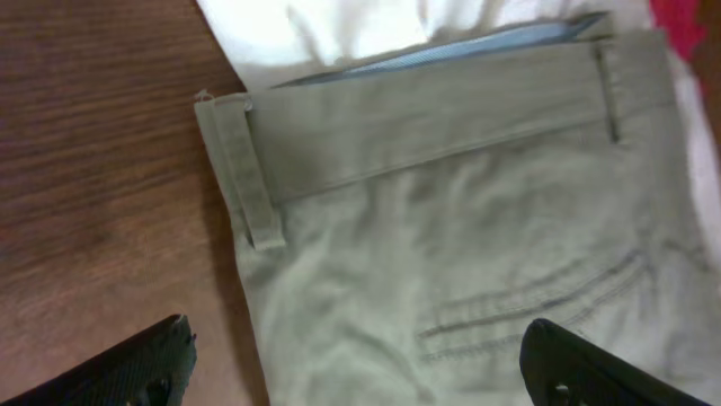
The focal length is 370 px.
Q1. In a straight line, how far is the white cloth located at <288, 40> from the fingertips in cm? Answer in a sentence.
A1. The straight-line distance between the gripper tips and the white cloth located at <288, 40> is 10.5 cm.

